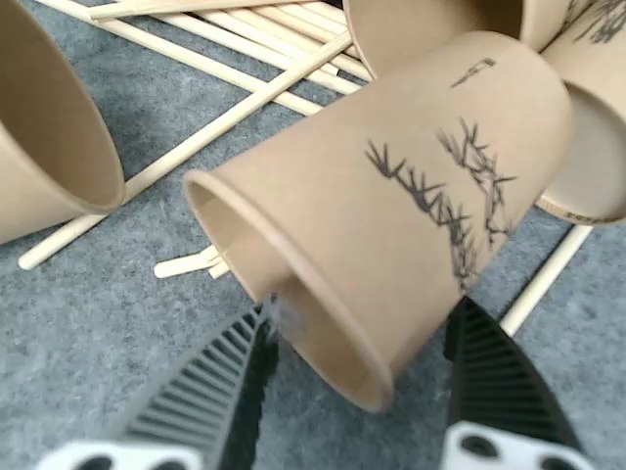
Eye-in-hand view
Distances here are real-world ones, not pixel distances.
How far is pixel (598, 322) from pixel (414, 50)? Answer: They're about 122 mm apart.
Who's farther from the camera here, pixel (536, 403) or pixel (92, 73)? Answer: Pixel (92, 73).
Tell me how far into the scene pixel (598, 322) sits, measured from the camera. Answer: It's roughly 160 mm from the lens.
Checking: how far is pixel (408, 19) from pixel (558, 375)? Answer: I get 141 mm.
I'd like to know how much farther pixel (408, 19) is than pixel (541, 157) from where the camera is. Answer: 60 mm more distance.
